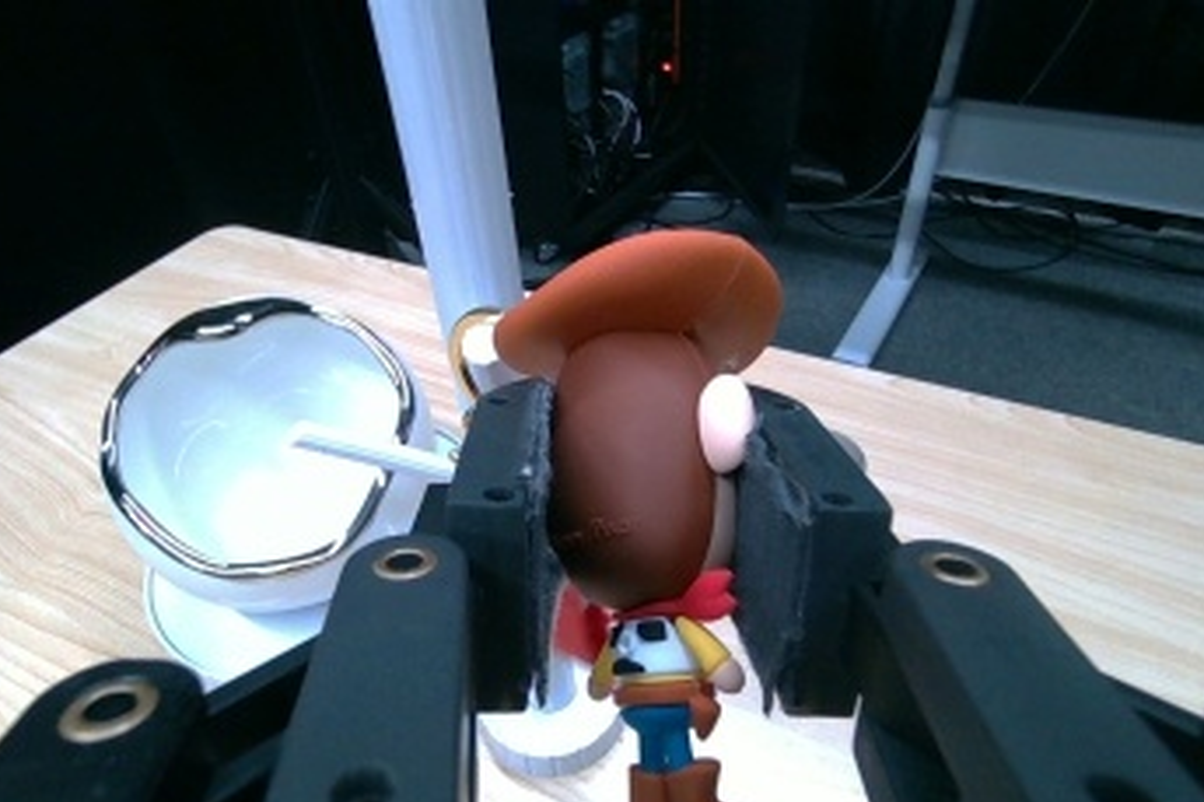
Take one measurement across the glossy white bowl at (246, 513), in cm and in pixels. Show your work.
Physical size: about 12.3 cm
Edges: (145, 557), (381, 343)
Size in pixels = sqrt((381 - 145)^2 + (557 - 343)^2) = 319 px
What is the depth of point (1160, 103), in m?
1.442
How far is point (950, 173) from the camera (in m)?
1.430
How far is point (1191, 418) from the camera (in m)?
1.243
